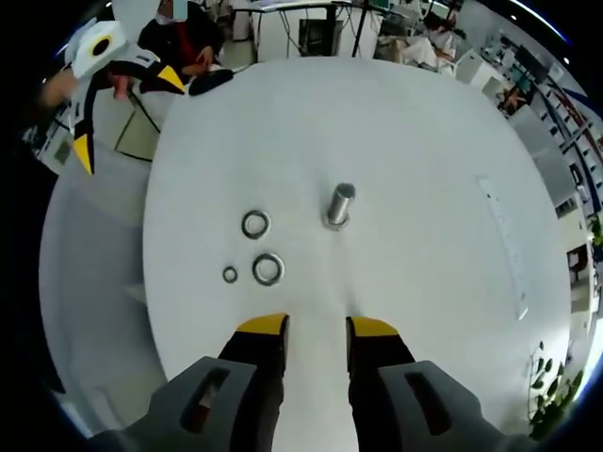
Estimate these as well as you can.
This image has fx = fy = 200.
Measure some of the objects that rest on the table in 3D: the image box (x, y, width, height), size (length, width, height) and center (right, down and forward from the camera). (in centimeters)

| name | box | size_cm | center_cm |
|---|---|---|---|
| metal bolt | [323, 183, 32, 48] | [2.3, 2.3, 6.5] | [3.8, -1.5, 19.8] |

